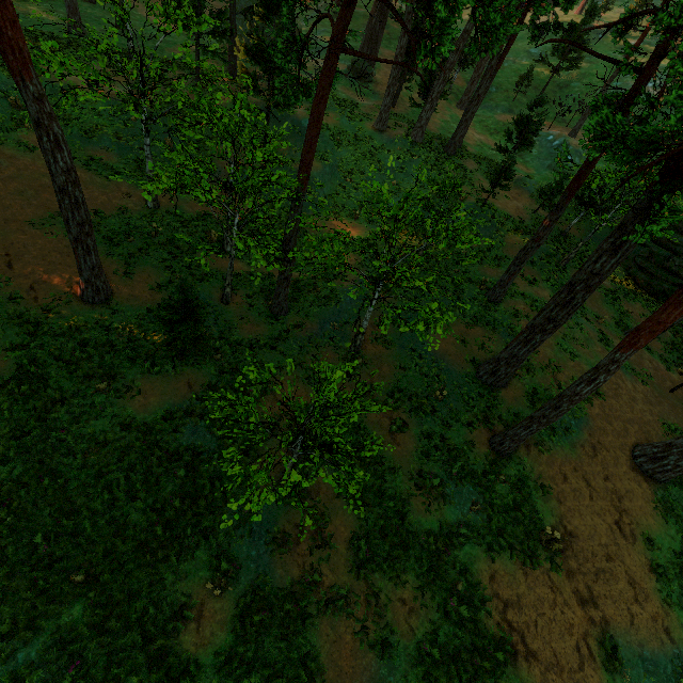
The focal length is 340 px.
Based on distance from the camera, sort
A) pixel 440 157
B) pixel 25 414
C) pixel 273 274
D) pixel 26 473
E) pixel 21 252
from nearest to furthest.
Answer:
pixel 26 473 < pixel 25 414 < pixel 21 252 < pixel 273 274 < pixel 440 157

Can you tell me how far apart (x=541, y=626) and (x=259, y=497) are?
32.1 ft

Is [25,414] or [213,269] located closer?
[25,414]

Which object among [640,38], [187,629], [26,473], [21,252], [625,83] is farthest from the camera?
[625,83]

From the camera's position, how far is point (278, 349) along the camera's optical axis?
1477cm

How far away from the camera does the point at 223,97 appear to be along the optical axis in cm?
2503

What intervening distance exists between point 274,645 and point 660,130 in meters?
15.0

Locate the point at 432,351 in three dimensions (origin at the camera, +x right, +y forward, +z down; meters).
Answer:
(4.29, 16.05, 0.48)

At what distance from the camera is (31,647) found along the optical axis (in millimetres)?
7258

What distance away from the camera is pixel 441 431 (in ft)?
43.9

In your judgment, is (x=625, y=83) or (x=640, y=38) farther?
(x=625, y=83)

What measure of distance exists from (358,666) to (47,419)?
1094cm

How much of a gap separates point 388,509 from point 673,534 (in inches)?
441

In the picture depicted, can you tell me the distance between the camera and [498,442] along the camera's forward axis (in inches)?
511

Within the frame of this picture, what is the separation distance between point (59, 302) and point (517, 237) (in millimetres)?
26483

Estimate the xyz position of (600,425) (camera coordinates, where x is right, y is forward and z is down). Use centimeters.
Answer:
(1125, 1485, 364)

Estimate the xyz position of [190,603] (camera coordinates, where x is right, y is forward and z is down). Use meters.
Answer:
(-3.73, 8.43, 6.47)

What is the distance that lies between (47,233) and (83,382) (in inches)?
326

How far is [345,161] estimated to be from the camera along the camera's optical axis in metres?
25.8

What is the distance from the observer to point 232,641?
8.16 meters

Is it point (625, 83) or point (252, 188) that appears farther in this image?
point (625, 83)

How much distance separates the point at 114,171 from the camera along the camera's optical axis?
19.0 m

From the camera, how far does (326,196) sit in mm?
24172
